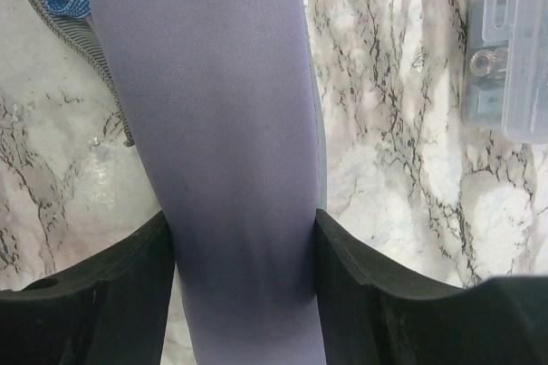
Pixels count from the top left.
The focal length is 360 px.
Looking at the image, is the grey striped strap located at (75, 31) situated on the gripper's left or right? Left.
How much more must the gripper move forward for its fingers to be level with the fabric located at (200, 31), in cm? About 1.6 centimetres.
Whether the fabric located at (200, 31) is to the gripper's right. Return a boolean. False
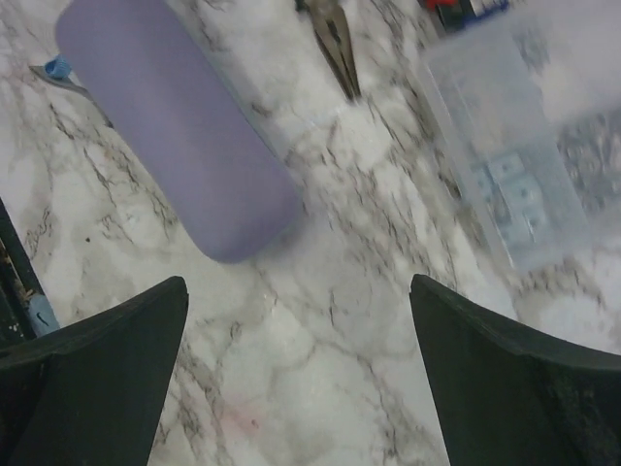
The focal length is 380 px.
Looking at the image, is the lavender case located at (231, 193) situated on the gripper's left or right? Left.
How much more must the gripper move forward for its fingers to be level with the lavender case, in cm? About 6.6 centimetres.
